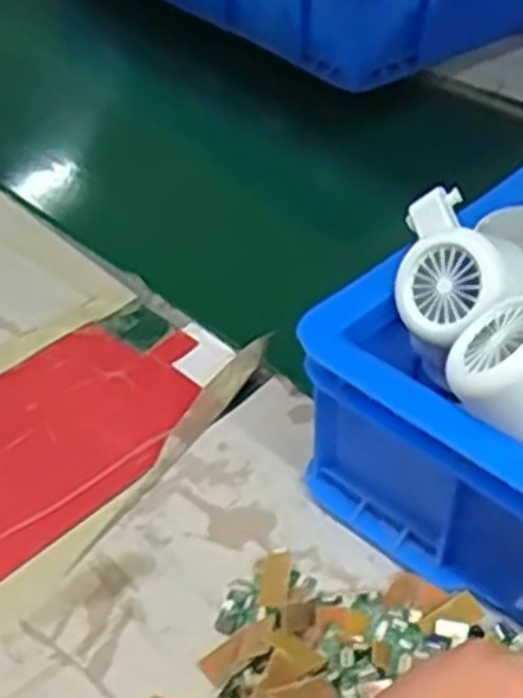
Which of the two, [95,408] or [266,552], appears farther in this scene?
[95,408]

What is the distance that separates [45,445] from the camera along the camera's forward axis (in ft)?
1.729

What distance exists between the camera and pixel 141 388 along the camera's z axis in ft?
1.840

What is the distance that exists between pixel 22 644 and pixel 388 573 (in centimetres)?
18.6

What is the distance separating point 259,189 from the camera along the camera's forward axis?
913 mm

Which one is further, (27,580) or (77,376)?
(77,376)

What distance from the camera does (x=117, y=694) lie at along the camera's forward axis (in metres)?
0.415

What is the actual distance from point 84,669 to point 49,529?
0.090 m

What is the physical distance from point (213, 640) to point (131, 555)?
0.224ft

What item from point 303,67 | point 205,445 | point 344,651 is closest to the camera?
point 344,651

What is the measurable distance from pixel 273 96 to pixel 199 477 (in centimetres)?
48.1

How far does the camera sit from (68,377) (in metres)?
0.569

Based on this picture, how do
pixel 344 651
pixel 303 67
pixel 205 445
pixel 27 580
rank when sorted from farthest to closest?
pixel 303 67
pixel 205 445
pixel 27 580
pixel 344 651

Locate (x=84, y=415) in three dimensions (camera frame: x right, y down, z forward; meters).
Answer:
(-0.108, 0.040, 0.539)

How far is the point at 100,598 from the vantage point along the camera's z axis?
0.455 m

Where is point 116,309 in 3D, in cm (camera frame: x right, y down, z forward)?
(-10.2, -2.8, 62.3)

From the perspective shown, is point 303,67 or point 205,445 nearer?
point 205,445

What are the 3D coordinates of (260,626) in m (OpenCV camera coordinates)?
(0.000, 0.134, 0.429)

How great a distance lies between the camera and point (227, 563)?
466 millimetres

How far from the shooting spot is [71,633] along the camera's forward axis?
0.441 metres

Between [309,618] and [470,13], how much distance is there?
2.153 ft

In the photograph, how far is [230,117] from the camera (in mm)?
880

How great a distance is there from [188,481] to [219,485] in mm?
18
